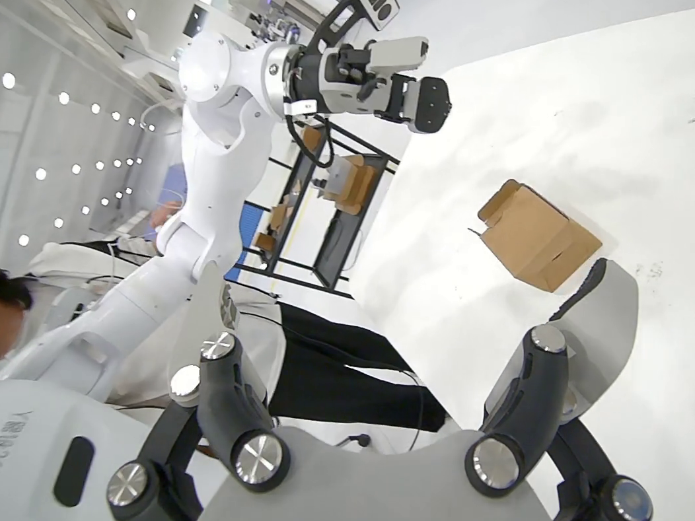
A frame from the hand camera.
To fit around the carton, the fingers should spread 3.4 in.
